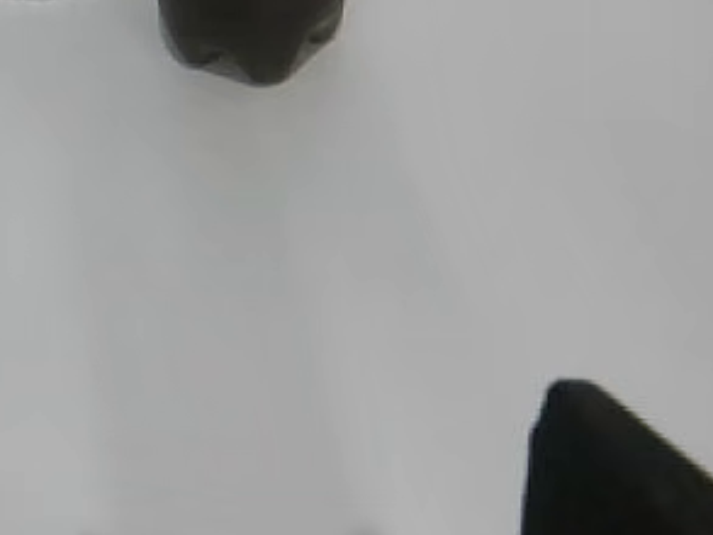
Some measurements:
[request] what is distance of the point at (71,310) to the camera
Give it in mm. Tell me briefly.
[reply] The point at (71,310) has a depth from the camera of 311 mm.
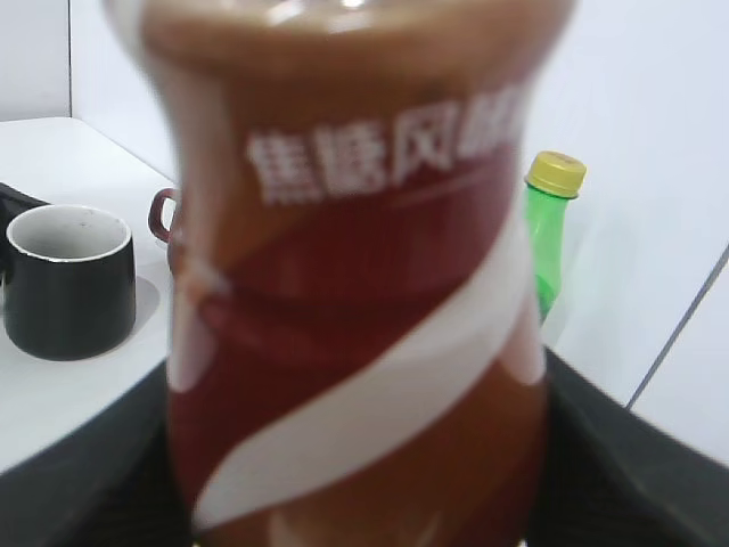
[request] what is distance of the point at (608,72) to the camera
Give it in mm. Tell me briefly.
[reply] The point at (608,72) has a depth from the camera of 386 mm.
